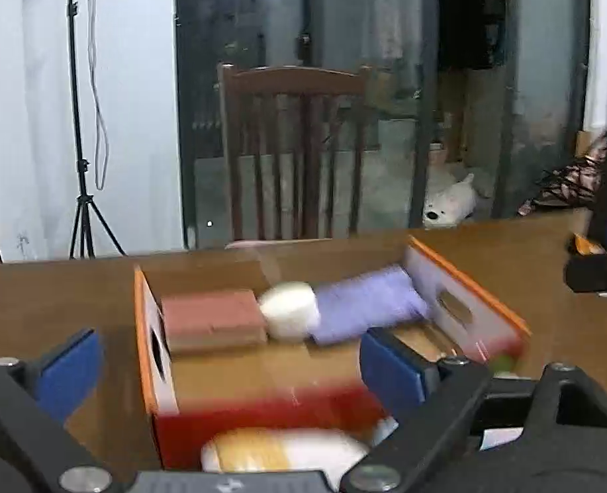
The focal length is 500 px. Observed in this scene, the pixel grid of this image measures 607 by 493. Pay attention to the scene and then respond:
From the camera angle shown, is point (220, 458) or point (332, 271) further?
point (332, 271)

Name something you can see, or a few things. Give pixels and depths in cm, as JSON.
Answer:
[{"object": "folded lilac cloth", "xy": [371, 303], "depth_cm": 52.6}, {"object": "pinkish-red rectangular sponge", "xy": [213, 317], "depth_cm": 48.4}, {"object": "brown wooden worktop", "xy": [23, 310], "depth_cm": 52.2}, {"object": "white round foam puff", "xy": [289, 311], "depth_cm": 49.6}]

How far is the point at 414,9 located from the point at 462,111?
166.4 centimetres

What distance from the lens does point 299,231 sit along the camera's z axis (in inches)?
58.57

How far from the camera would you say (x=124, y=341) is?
0.488 meters

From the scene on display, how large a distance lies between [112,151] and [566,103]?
2440 millimetres

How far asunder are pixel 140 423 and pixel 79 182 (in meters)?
1.660

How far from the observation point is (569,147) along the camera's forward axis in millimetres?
2592

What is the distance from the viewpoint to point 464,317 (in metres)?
0.494

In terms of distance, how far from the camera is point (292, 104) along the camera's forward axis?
135.0 cm

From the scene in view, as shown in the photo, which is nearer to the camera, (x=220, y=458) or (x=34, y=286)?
(x=220, y=458)

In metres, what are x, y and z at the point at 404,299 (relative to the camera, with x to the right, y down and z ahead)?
(0.111, 0.058, 0.535)

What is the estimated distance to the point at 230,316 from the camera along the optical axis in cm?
48.6

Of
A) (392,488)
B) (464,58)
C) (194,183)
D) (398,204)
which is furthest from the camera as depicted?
(464,58)

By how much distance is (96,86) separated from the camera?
168.2cm

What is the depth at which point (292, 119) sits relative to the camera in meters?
1.374

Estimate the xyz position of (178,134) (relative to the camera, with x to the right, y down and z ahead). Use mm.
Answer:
(-493, -445, 1896)

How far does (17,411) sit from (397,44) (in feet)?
7.616
